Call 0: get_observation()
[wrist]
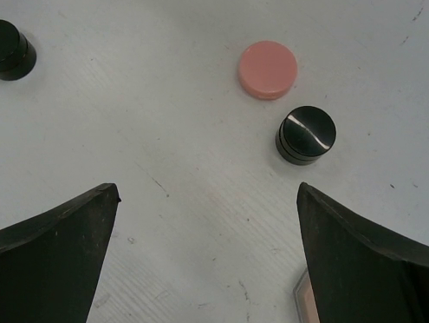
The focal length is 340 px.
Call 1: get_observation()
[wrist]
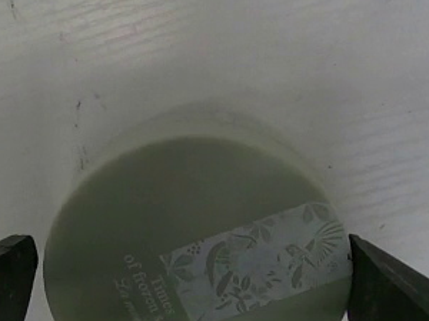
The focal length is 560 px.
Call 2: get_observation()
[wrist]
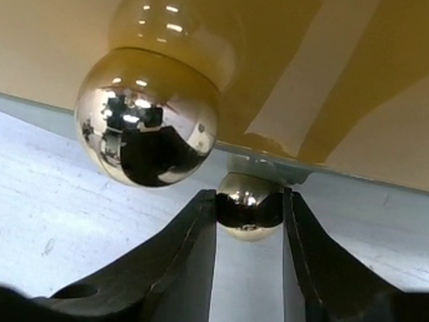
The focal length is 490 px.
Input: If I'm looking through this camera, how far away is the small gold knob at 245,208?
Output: Maybe 141 mm.
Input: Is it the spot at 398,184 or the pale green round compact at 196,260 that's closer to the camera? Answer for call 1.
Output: The pale green round compact at 196,260 is nearer.
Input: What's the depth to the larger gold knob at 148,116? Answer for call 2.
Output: About 76 mm.
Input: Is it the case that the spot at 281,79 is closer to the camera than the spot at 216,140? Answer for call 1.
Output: nope
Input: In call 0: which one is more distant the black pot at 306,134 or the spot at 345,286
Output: The more distant is the black pot at 306,134.
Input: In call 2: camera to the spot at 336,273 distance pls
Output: About 85 mm.
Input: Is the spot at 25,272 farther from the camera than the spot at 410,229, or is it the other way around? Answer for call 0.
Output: It's the spot at 410,229.
